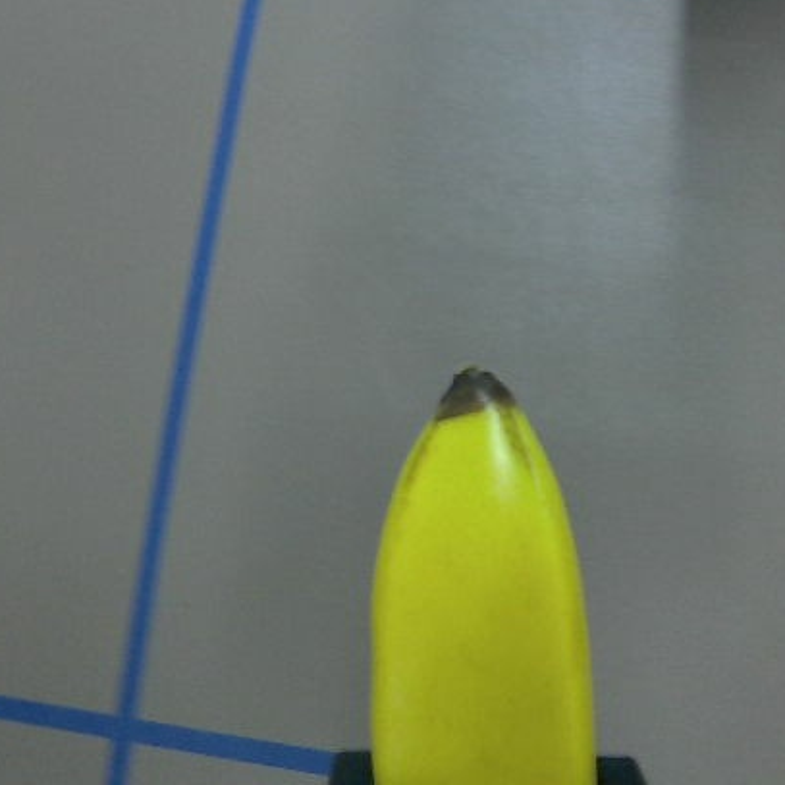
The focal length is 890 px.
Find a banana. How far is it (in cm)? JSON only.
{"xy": [481, 654], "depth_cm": 13.0}
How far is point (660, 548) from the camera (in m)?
0.406
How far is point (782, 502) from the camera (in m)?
0.401
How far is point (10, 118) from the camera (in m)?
0.539
